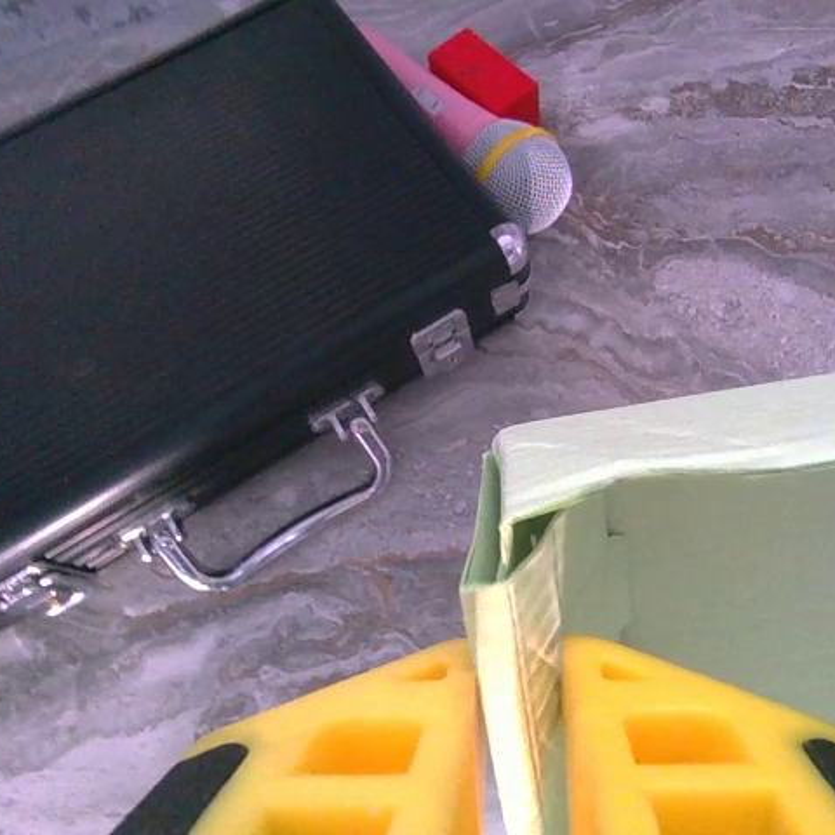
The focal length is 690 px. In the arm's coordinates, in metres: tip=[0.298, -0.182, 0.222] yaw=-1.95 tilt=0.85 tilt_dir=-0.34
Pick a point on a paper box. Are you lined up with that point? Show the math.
Paper box: pixel (834, 543)
Spot straight below the gripper: (520, 675)
Offset right in the image: about 0.068 m
Offset up in the image: about 0.030 m
Image right, in the arm's axes = (cos(yaw), sin(yaw)) = (cos(-1.95), sin(-1.95)) = (-0.370, -0.929)
Image up, in the arm's axes = (-sin(yaw), cos(yaw)) = (0.929, -0.370)
Move = offset right * image right + offset up * image up = 0.068 * (-0.370, -0.929) + 0.030 * (0.929, -0.370) = (0.003, -0.074) m
New position = tip + move = (0.298, -0.182) + (0.003, -0.074) = (0.301, -0.256) m
Length of the move = sqrt(0.003^2 + (-0.074)^2) = 0.074 m
Lined up (within 0.02 m)? 0.074 >= 0.02, so no
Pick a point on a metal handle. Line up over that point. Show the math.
Metal handle: pixel (160, 540)
Spot straight below the gripper: (520, 675)
Offset right in the image: about -0.160 m
Offset up in the image: about 0.059 m
Image right, in the arm's axes = (cos(yaw), sin(yaw)) = (cos(-1.95), sin(-1.95)) = (-0.370, -0.929)
Image up, in the arm's axes = (-sin(yaw), cos(yaw)) = (0.929, -0.370)
Move = offset right * image right + offset up * image up = -0.160 * (-0.370, -0.929) + 0.059 * (0.929, -0.370) = (0.114, 0.127) m
New position = tip + move = (0.298, -0.182) + (0.114, 0.127) = (0.412, -0.055) m
Length of the move = sqrt(0.114^2 + 0.127^2) = 0.171 m
Already lined up (within 0.02 m)? 0.171 >= 0.02, so no
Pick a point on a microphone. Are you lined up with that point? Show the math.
Microphone: pixel (515, 157)
Spot straight below the gripper: (520, 675)
Offset right in the image: about -0.010 m
Offset up in the image: about 0.232 m
Image right, in the arm's axes = (cos(yaw), sin(yaw)) = (cos(-1.95), sin(-1.95)) = (-0.370, -0.929)
Image up, in the arm's axes = (-sin(yaw), cos(yaw)) = (0.929, -0.370)
Move = offset right * image right + offset up * image up = -0.010 * (-0.370, -0.929) + 0.232 * (0.929, -0.370) = (0.219, -0.077) m
New position = tip + move = (0.298, -0.182) + (0.219, -0.077) = (0.517, -0.259) m
Length of the move = sqrt(0.219^2 + (-0.077)^2) = 0.232 m
Lined up (within 0.02 m)? 0.232 >= 0.02, so no
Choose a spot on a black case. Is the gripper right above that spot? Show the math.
Black case: pixel (214, 253)
Spot straight below the gripper: (520, 675)
Offset right in the image: about -0.138 m
Offset up in the image: about 0.174 m
Image right, in the arm's axes = (cos(yaw), sin(yaw)) = (cos(-1.95), sin(-1.95)) = (-0.370, -0.929)
Image up, in the arm's axes = (-sin(yaw), cos(yaw)) = (0.929, -0.370)
Move = offset right * image right + offset up * image up = -0.138 * (-0.370, -0.929) + 0.174 * (0.929, -0.370) = (0.213, 0.064) m
New position = tip + move = (0.298, -0.182) + (0.213, 0.064) = (0.511, -0.118) m
Length of the move = sqrt(0.213^2 + 0.064^2) = 0.222 m
Lined up (within 0.02 m)? 0.222 >= 0.02, so no
